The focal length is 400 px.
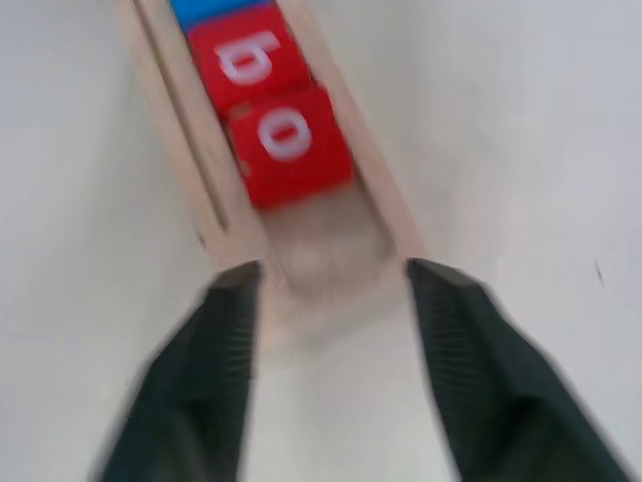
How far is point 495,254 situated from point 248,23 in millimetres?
111

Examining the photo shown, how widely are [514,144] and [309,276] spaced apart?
9.1 centimetres

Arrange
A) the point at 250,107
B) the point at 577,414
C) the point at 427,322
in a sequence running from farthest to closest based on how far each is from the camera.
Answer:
the point at 250,107 > the point at 427,322 > the point at 577,414

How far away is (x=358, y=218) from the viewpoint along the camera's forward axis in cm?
12.5

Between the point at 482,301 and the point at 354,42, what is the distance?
120 millimetres

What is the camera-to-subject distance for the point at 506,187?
13.9cm

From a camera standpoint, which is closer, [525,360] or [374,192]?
[525,360]

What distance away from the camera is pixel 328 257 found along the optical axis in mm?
123

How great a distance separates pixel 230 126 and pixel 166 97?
26 mm

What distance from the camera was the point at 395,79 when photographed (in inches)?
5.87

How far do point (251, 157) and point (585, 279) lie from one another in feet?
0.39

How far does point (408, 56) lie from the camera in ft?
0.50

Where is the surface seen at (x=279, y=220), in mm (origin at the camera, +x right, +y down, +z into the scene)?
(-11, -6, 125)

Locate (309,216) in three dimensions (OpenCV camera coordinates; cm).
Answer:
(-0.2, -0.8, 12.6)

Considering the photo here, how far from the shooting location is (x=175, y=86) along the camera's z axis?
0.420 ft

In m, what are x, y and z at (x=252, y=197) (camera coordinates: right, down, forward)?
(-0.018, -0.013, 0.116)

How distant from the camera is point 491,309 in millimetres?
71

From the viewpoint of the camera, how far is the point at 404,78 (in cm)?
14.9

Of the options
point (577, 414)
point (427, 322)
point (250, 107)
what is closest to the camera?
point (577, 414)

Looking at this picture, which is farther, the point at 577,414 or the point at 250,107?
the point at 250,107

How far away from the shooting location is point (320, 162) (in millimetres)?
117
